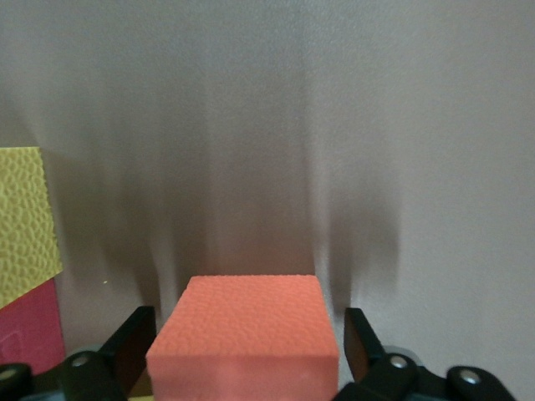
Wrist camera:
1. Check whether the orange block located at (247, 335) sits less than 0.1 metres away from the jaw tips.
yes
